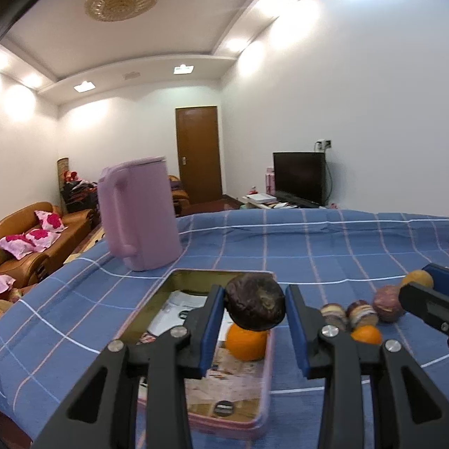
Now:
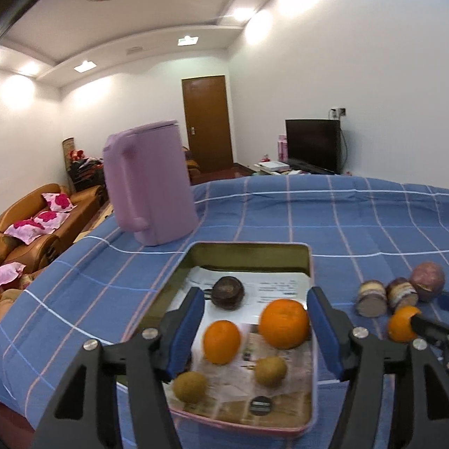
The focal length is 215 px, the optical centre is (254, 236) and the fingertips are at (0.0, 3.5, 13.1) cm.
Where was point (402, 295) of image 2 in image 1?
[361, 316]
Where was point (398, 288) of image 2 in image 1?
[357, 309]
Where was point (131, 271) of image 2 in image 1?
[118, 292]
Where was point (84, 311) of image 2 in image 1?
[75, 324]
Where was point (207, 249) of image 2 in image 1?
[187, 276]
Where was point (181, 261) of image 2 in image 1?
[161, 285]
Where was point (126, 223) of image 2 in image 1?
[116, 249]
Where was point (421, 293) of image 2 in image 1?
[382, 314]
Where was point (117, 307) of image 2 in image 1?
[104, 322]
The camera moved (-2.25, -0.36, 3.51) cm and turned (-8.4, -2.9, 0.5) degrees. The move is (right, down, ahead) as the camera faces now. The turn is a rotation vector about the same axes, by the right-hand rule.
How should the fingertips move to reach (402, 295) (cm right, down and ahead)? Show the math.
Same point in image 1: (361, 316)
Lens distortion: too large to triangulate
Estimated depth ≈ 17.9 cm
Right of the camera ≈ 15.4 cm
Down from the camera ≈ 6.2 cm
Offset = (right, down, depth) - fingertips = (15.4, 6.2, 17.9) - (0.0, 3.5, 13.1) = (15.4, 2.7, 4.8) cm
Between the fingers? no
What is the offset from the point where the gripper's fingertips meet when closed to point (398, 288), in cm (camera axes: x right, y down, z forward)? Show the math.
Same point in image 1: (357, 309)
Lens distortion: too large to triangulate
Estimated depth ≈ 18.8 cm
Right of the camera ≈ 15.4 cm
Down from the camera ≈ 5.6 cm
Offset = (right, down, depth) - fingertips = (15.4, 5.6, 18.8) - (0.0, 3.5, 13.1) = (15.4, 2.1, 5.7) cm
Between the fingers? no
